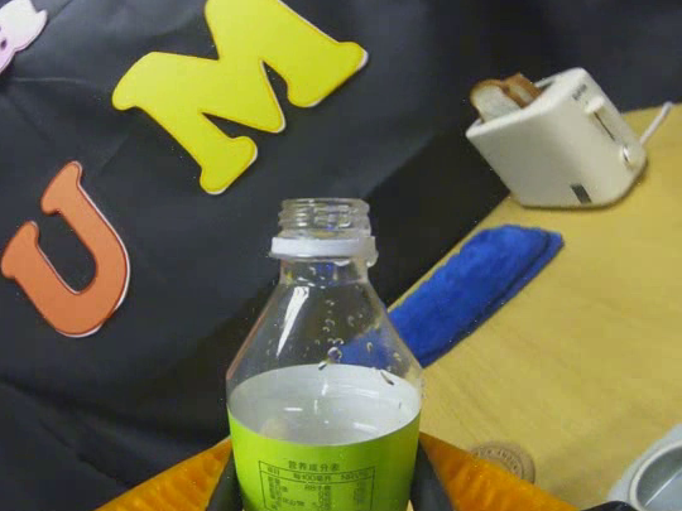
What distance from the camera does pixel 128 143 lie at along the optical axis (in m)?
0.572

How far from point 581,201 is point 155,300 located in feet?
2.100

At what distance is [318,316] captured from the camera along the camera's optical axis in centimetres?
10.4

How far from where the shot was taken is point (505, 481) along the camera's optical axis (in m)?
0.095

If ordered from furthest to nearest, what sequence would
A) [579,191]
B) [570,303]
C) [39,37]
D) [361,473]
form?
[39,37] → [579,191] → [570,303] → [361,473]

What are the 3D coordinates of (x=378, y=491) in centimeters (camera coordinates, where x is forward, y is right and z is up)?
(9.6, 1.2, -7.5)

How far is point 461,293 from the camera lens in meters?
0.453

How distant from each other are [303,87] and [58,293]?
584 millimetres

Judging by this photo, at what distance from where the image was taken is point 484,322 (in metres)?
0.410

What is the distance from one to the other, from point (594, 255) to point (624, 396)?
0.197 meters

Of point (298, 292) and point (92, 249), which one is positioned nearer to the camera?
point (298, 292)

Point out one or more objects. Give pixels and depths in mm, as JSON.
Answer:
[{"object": "coaster", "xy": [507, 458], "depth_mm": 236}]

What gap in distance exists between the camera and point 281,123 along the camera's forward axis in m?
0.560

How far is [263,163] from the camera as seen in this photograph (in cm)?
57.4

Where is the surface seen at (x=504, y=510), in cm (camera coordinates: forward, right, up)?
(7.9, 4.4, -7.4)

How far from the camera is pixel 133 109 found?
0.556 metres

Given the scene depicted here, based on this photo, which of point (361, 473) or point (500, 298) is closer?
point (361, 473)

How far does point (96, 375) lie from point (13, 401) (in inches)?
9.91
